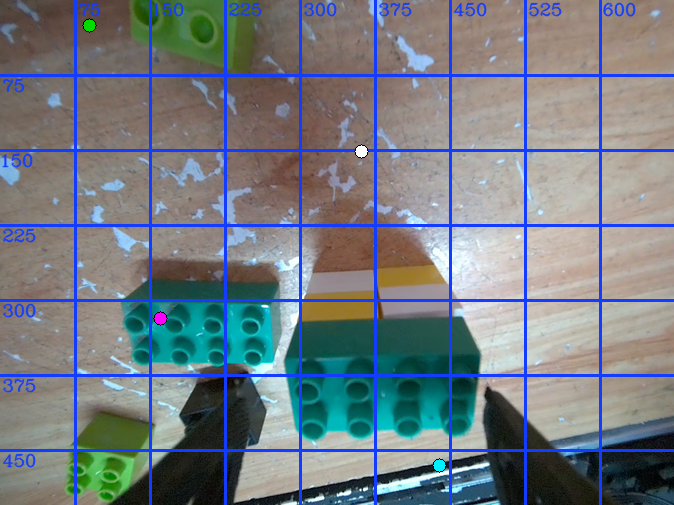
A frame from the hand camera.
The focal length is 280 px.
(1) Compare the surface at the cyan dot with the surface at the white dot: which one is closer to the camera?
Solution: the surface at the white dot
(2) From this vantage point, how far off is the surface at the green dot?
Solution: ~11.1cm
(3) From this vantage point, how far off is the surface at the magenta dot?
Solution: ~13.5cm
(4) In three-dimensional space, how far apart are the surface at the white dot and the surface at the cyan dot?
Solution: ~21.2cm
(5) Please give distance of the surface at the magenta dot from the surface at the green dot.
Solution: ~10.9cm
